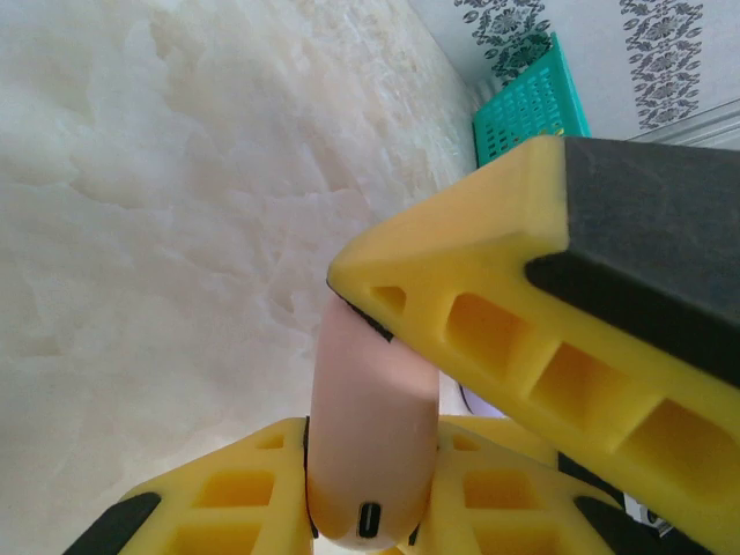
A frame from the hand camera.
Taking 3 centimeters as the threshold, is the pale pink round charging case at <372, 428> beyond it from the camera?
Yes.
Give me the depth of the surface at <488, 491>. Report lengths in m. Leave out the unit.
0.070
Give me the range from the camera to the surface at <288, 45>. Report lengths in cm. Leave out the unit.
22.9
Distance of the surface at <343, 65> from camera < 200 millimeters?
No.
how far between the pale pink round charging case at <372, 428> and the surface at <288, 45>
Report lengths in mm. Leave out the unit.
217
